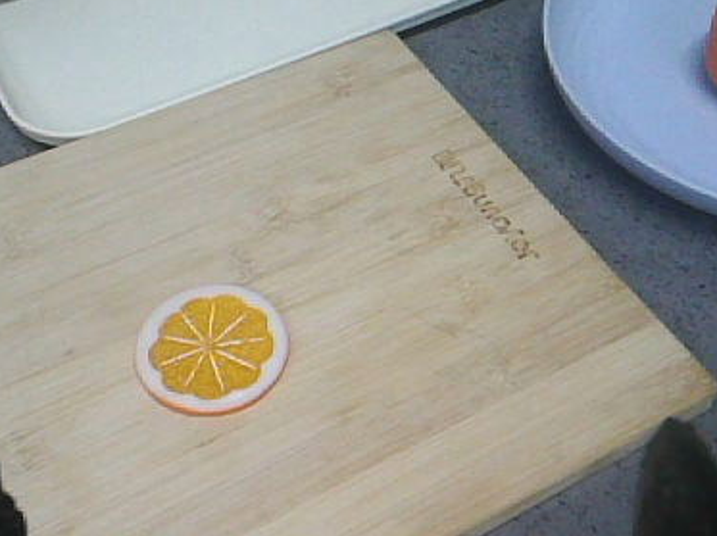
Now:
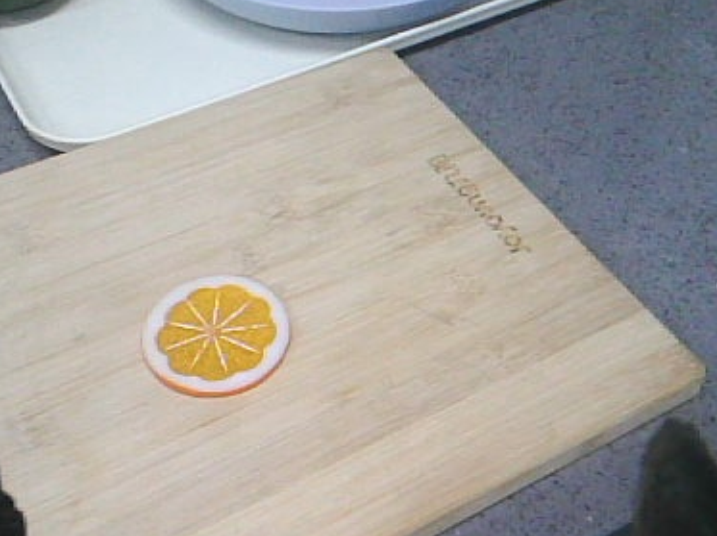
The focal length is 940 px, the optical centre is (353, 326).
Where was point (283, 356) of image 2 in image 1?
[281, 372]
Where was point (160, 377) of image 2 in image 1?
[154, 395]
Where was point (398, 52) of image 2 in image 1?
[401, 34]
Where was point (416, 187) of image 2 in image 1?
[419, 185]
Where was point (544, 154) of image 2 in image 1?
[553, 146]
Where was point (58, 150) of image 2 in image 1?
[46, 145]
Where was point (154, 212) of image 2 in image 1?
[147, 213]
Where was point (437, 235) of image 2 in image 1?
[441, 238]
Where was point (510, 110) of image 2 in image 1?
[517, 97]
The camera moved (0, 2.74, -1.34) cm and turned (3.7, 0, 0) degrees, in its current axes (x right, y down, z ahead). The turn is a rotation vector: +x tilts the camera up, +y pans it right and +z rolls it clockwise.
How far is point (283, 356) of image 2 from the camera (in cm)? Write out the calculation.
Same point in image 1: (281, 372)
Lens distortion: small
With the camera's turn undone = (281, 372) rotated by (-3.7, 0, 0) degrees = (281, 433)
Disparity in y = 433 - 356 = 77 px
Pixels from centre = 433 - 326 = 107 px
Depth = (focal length · move down - pixels from centre · move ahead) / disparity = (940 · 2.74 - 107 · (-1.34)) / 77 = (2575.6 - (-143.38)) / 77 = 2718.98 / 77 = 35.3 cm
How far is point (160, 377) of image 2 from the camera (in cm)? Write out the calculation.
Same point in image 1: (154, 395)
Lens distortion: small
With the camera's turn undone = (154, 395) rotated by (-3.7, 0, 0) degrees = (153, 456)
Disparity in y = 456 - 377 = 79 px
Pixels from centre = 456 - 326 = 130 px
Depth = (focal length · move down - pixels from centre · move ahead) / disparity = (940 · 2.74 - 130 · (-1.34)) / 79 = (2575.6 - (-174.2)) / 79 = 2749.8 / 79 = 34.8 cm
